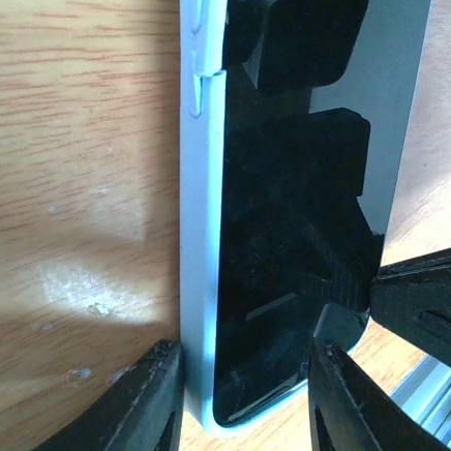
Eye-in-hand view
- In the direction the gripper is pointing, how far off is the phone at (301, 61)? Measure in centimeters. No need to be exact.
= 2
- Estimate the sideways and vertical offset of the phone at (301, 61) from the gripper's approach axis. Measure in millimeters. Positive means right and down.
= [11, -65]
